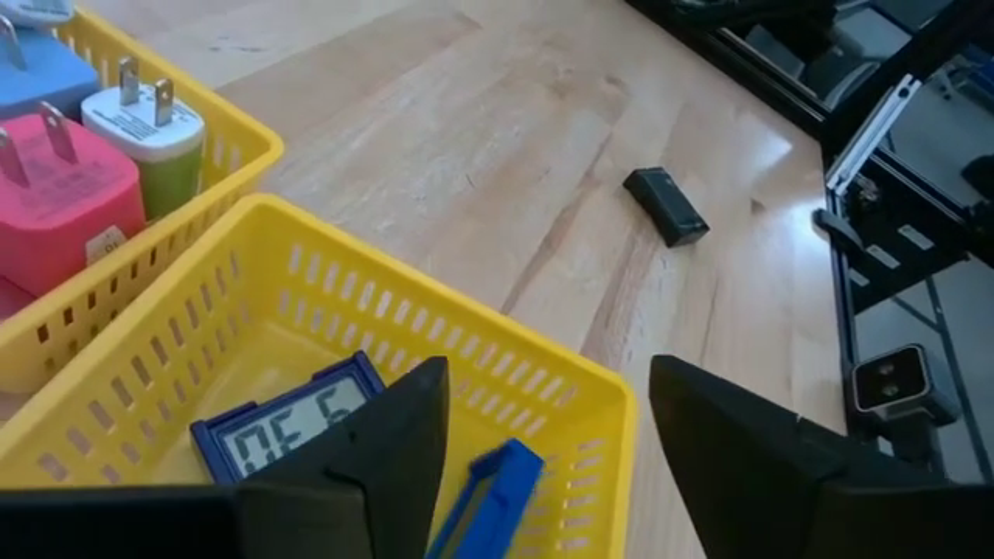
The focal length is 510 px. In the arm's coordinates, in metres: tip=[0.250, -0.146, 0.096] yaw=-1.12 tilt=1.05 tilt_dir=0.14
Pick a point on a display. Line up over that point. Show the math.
Display: pixel (288, 435)
Where the gripper would land: (390, 487)
Error right in the image: about -0.041 m
Error up in the image: about 0.010 m
Image right, in the arm's axes = (cos(yaw), sin(yaw)) = (cos(-1.12), sin(-1.12)) = (0.436, -0.900)
Image up, in the arm's axes = (-sin(yaw), cos(yaw)) = (0.900, 0.436)
Move = error right * image right + error up * image up = -0.041 * (0.436, -0.900) + 0.010 * (0.900, 0.436) = (-0.009, 0.041) m
New position = tip + move = (0.250, -0.146) + (-0.009, 0.041) = (0.241, -0.105) m
Distance to move = sqrt((-0.009)^2 + 0.041^2) = 0.042 m
Lined up to begin with (within 0.02 m)? 0.042 >= 0.02, so no
